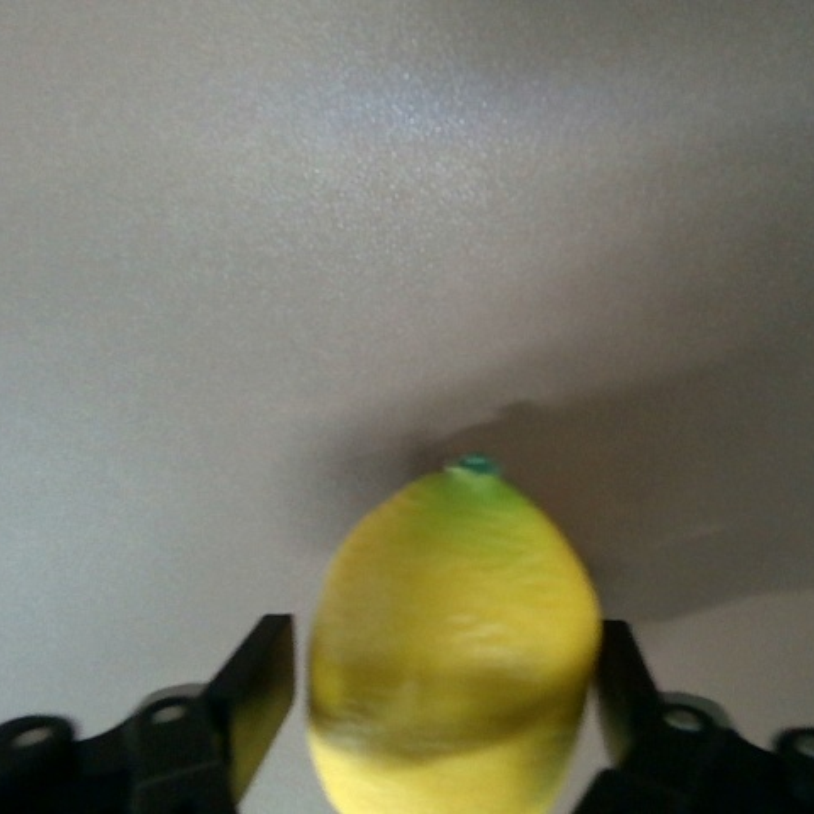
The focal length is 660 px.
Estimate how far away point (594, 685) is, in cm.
14.4
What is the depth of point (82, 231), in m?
0.15
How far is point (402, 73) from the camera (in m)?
0.12
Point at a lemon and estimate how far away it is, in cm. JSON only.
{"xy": [455, 636], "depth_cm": 12.0}
